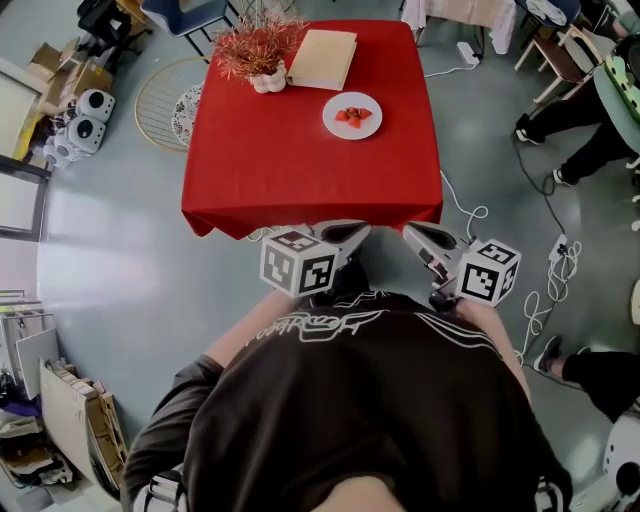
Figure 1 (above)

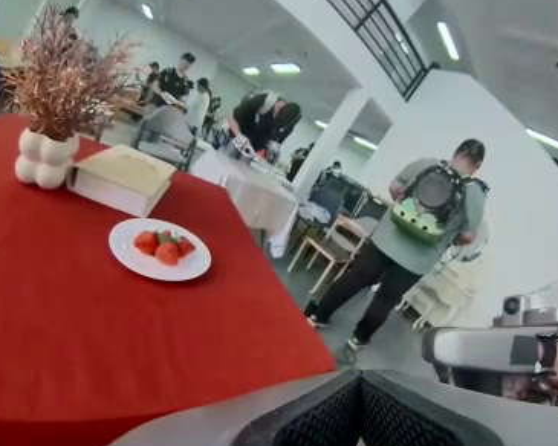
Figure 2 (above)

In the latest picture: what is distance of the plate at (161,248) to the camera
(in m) 0.33 m
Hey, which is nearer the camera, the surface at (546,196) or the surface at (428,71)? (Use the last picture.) The surface at (546,196)
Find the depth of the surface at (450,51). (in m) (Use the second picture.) 2.98 m
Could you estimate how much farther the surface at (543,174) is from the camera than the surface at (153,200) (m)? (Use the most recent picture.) 1.21 m
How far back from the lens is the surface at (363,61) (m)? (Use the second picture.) 2.91 m
